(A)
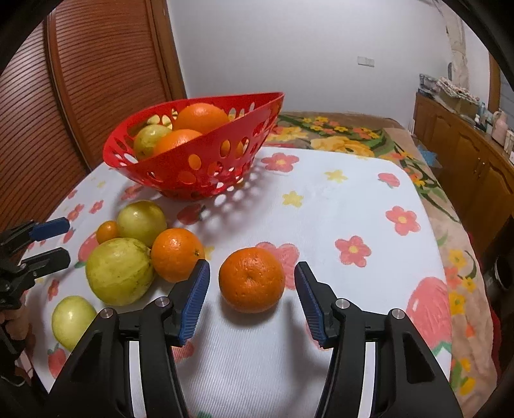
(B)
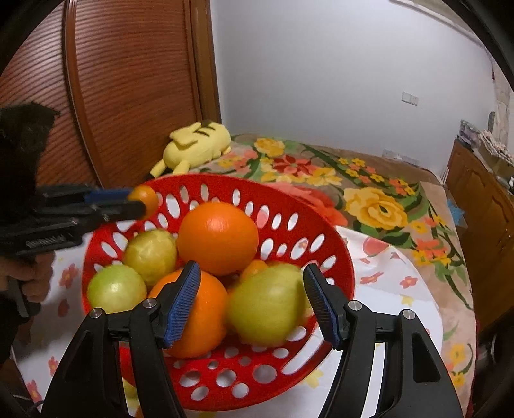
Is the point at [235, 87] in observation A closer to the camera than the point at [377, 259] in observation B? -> No
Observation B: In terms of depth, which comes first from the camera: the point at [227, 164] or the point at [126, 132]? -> point at [126, 132]
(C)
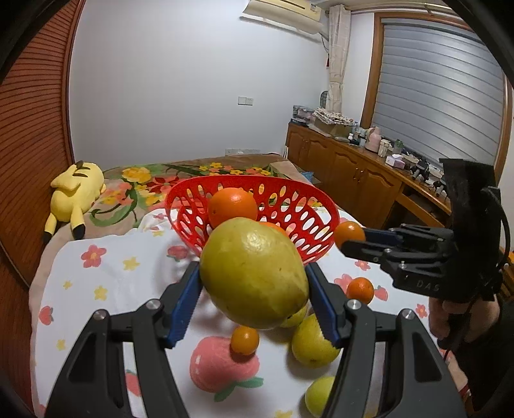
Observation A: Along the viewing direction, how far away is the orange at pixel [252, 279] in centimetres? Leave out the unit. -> 11.7
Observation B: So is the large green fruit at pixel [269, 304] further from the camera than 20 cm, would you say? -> No
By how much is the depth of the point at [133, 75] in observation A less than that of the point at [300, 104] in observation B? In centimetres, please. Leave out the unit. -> 92.8
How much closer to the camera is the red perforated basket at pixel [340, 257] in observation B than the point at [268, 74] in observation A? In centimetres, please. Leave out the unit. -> 149.8
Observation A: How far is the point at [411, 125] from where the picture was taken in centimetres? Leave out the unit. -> 142.8
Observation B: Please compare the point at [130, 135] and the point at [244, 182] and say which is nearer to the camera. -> point at [244, 182]
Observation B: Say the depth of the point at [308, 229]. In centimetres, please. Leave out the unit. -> 19.1
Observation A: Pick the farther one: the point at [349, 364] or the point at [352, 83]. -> point at [352, 83]
